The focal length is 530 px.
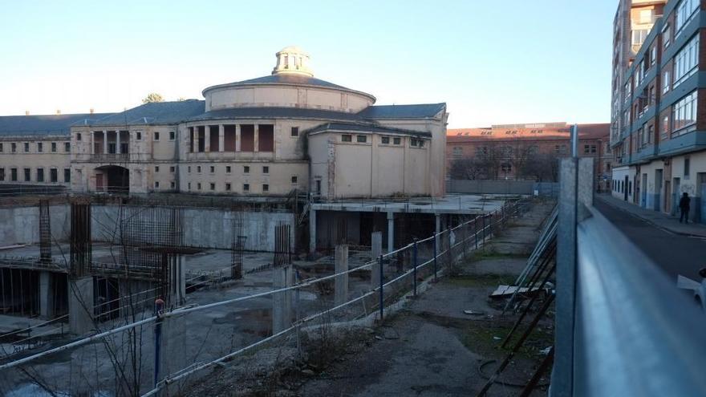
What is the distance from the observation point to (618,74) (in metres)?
63.1

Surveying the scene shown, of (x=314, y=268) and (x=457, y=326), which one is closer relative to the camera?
(x=457, y=326)

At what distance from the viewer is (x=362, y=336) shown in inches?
315

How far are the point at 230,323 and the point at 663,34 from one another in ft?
112

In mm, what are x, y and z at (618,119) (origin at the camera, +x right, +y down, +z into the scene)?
(30705, -9105, 61062)

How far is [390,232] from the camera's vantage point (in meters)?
36.2

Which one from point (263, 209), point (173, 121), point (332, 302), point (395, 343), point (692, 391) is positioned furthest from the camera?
point (173, 121)

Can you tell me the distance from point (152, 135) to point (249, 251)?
77.2 feet

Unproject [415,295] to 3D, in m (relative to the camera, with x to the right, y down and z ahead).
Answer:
(1.30, 2.00, 10.86)

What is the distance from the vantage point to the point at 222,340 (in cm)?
1370

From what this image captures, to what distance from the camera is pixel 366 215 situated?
4119 centimetres

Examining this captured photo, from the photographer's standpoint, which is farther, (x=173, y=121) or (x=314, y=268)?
(x=173, y=121)

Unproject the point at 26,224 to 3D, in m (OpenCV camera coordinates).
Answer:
(-25.01, 2.03, 40.44)

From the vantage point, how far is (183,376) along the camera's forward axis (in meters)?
5.79

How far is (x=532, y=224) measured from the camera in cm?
2634

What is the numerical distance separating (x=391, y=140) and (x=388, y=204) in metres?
8.27

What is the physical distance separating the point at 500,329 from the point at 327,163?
35.2m

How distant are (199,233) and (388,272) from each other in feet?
70.4

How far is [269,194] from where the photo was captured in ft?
156

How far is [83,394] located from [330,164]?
1428 inches

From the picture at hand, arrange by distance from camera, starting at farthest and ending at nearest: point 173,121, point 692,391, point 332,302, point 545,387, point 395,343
1. point 173,121
2. point 332,302
3. point 395,343
4. point 545,387
5. point 692,391

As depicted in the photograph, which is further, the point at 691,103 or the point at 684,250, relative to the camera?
the point at 691,103

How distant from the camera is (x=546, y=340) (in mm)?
7637
